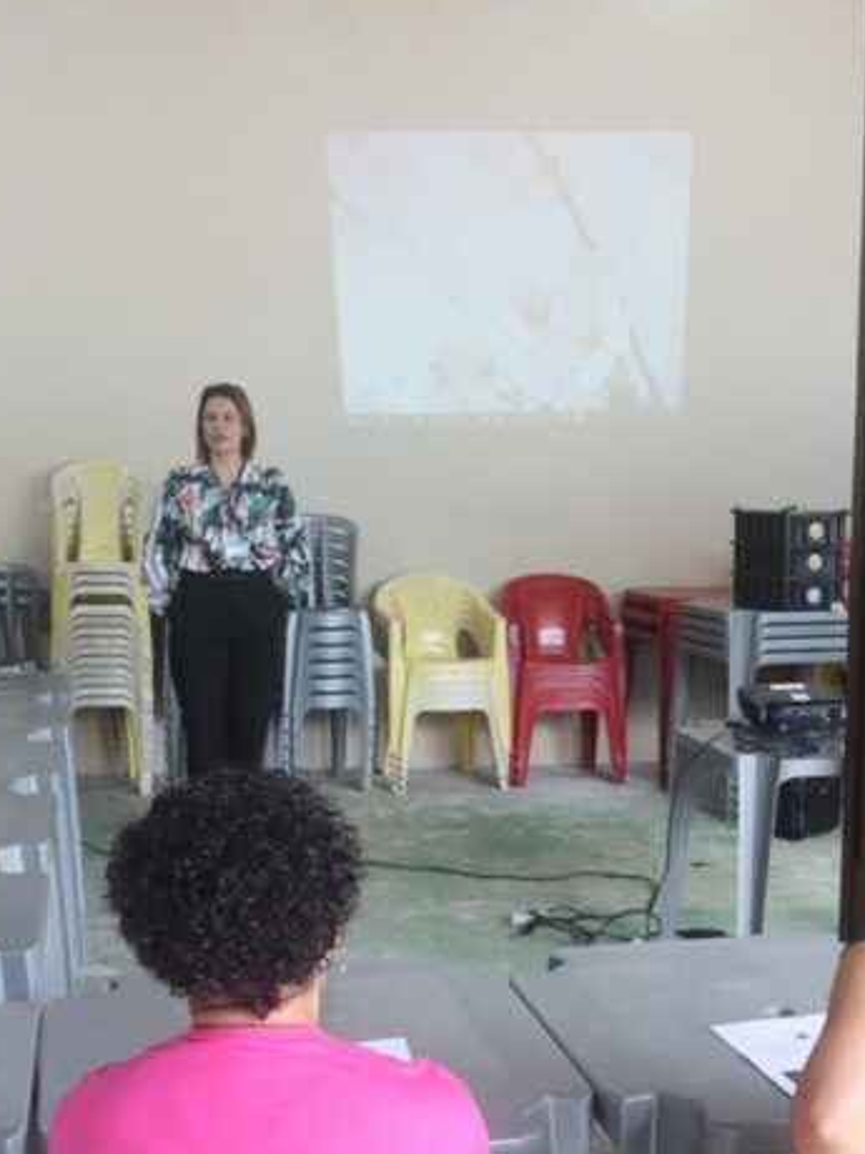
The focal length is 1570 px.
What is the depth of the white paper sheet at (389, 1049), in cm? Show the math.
Endpoints: (359, 1043), (412, 1052)
Real size: about 6.3 cm
Apparent size = sqrt((412 - 359)^2 + (1052 - 1043)^2) = 54 px
Distance = focal length * real size / apparent size = 1570 * 6.3 / 54 = 183.2 cm
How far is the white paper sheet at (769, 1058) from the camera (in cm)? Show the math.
Endpoints: (711, 1029), (821, 1029)
Real size: about 13.4 cm
Apparent size = 821 - 711 = 110 px
Distance = focal length * real size / apparent size = 1570 * 13.4 / 110 = 191.3 cm
